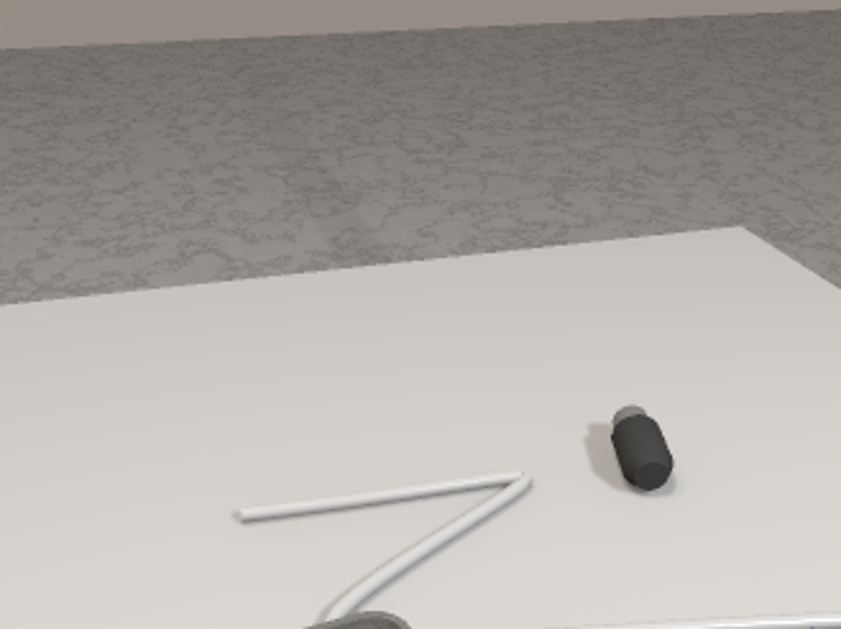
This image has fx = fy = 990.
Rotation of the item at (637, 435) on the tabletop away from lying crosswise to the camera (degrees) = 89
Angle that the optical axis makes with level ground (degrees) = 26
